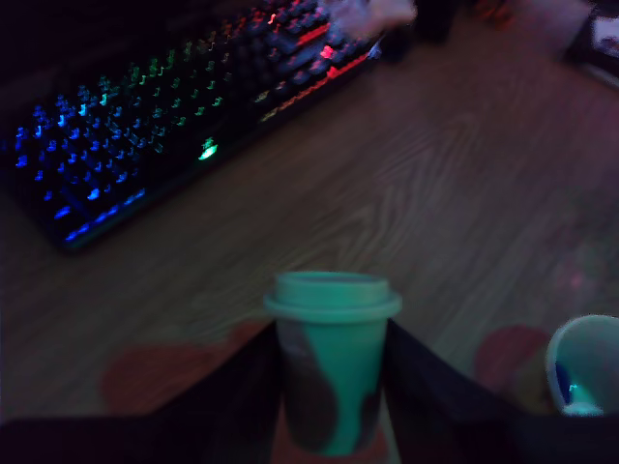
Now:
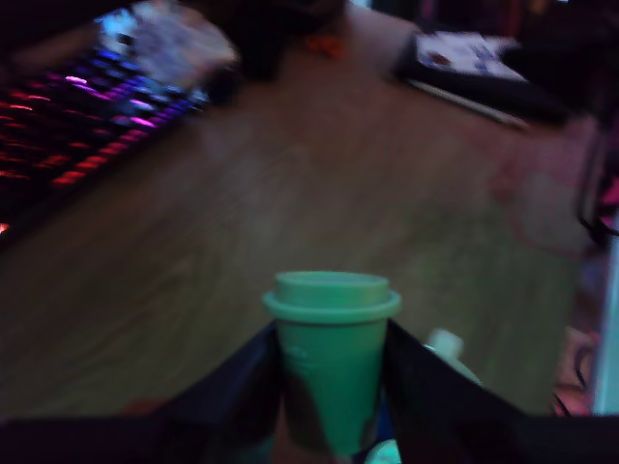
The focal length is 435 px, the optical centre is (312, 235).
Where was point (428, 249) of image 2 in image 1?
[593, 238]
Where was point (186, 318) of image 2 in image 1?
[367, 259]
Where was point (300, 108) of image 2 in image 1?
[469, 76]
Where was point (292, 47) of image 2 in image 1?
[461, 11]
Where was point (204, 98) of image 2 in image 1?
[379, 53]
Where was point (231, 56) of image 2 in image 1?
[412, 13]
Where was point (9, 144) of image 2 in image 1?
[223, 76]
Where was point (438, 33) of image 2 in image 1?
[616, 18]
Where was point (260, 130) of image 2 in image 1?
[430, 93]
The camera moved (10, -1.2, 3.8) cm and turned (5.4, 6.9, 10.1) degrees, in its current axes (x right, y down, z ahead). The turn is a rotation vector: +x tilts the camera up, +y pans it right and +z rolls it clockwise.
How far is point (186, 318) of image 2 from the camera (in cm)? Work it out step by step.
Match in image 1: (367, 259)
Lens distortion: small
Without the rotation = (367, 259) rotated by (-5.4, -6.9, -10.1) degrees = (322, 294)
Shift in x = 322 − 186 = 136 px
Pixels from centre = 322 − 312 = 10 px
Depth = (focal length × move right − pixels from centre × move ahead) / shift = (435 × 10 − 10 × 3.8) / 136 = (4350 − 38) / 136 = 4312 / 136 = 31.7 cm
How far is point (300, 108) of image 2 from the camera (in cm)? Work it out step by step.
Match in image 1: (469, 76)
Lens distortion: small
Without the rotation = (469, 76) rotated by (-5.4, -6.9, -10.1) degrees = (384, 106)
Shift in x = 384 − 300 = 84 px
Pixels from centre = 384 − 312 = 72 px
Depth = (focal length × move right − pixels from centre × move ahead) / shift = (435 × 10 − 72 × 3.8) / 84 = (4350 − 273.6) / 84 = 4076.4 / 84 = 48.5 cm
